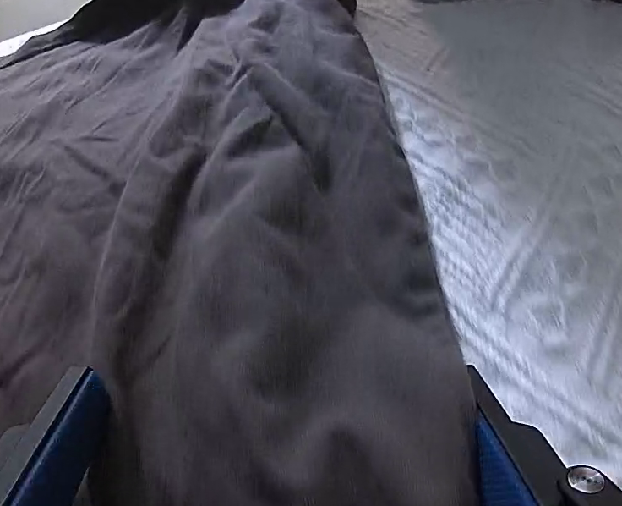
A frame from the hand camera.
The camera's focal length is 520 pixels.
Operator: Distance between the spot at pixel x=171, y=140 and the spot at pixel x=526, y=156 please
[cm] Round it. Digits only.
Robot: 12
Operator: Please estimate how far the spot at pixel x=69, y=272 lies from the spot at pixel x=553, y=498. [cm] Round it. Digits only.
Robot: 15
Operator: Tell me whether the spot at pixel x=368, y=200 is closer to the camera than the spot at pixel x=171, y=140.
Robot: Yes.
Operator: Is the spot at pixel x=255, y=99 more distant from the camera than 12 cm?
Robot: Yes.
